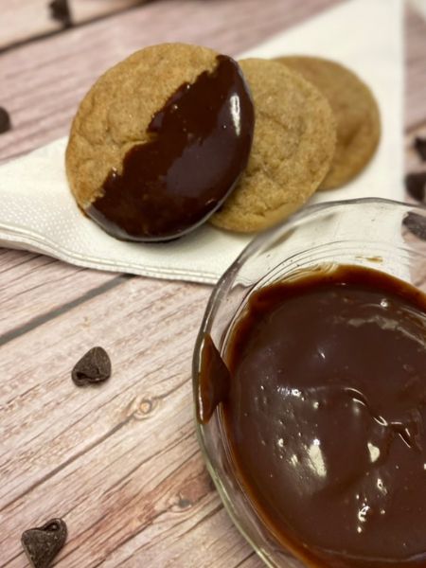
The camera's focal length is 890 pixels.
### How far is the dark chocolate chip at (92, 367) from me, looking through this camera? Reply in plain English.
The depth is 9 inches.

### How far from the camera would you say the plain cookie at (280, 148) is? Reply in plain English.
Maybe 10 inches.

### In this image, is the round cookie at (160, 140) narrower than 4 inches? (Y/N)
Y.

### Along the viewing direction, how far away is the round cookie at (160, 140)? Reply in plain English.
I'd estimate 9 inches.

### In this image, is the dark chocolate chip at (92, 367) narrower than 0.9 inches? (Y/N)
Y.

